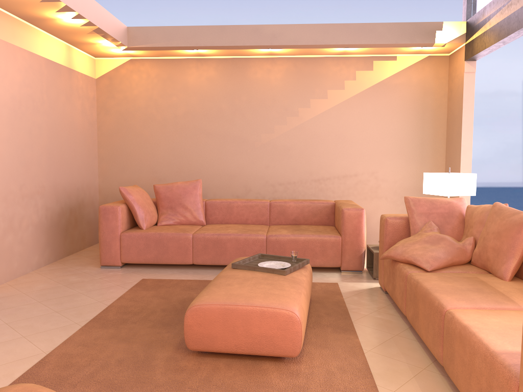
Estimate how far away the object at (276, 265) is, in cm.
329.7
